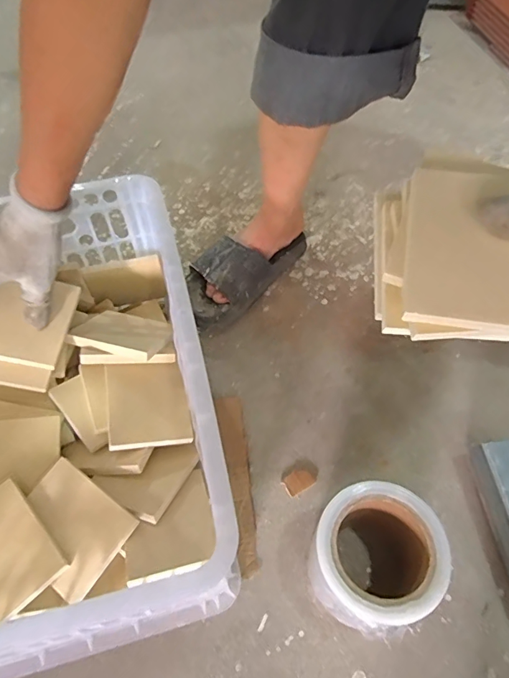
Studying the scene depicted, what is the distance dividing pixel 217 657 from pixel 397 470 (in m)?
0.268

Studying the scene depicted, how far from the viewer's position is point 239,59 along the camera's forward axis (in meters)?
1.126

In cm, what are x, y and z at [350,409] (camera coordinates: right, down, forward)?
(12.1, 8.9, 56.2)

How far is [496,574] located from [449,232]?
1.258 feet

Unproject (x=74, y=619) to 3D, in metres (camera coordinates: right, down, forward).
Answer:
(-0.107, 0.167, 0.264)

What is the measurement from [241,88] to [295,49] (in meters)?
0.672

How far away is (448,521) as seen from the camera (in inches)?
18.80

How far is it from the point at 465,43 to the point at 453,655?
129.2cm

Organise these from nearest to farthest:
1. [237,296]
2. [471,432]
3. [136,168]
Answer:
[471,432]
[237,296]
[136,168]

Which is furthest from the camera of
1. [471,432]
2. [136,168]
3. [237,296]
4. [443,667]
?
[136,168]

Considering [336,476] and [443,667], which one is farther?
[336,476]

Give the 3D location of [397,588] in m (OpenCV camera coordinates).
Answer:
(0.143, 0.250, 0.446)

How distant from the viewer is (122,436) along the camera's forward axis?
0.425 m

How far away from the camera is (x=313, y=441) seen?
539 millimetres

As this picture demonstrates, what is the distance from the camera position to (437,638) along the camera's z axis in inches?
16.53

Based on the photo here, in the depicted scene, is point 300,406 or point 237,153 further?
point 237,153

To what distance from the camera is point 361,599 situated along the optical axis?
0.351 meters

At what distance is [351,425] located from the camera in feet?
1.809

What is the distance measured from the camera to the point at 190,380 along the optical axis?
1.165 ft

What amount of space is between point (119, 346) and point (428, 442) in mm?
376

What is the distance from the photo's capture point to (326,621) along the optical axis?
0.438 m

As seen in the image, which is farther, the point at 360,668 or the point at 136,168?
the point at 136,168

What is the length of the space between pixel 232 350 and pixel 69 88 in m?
0.368
